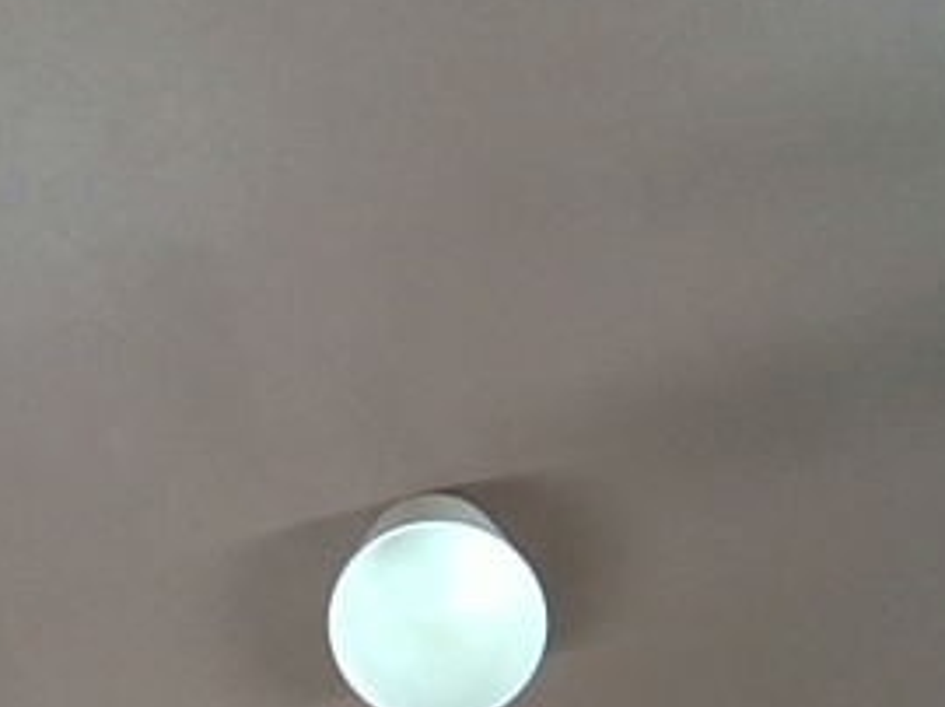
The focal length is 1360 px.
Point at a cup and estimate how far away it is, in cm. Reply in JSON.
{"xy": [432, 607], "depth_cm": 48.1}
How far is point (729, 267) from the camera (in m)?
0.526
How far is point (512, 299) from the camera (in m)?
0.535
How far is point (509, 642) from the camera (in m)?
0.481
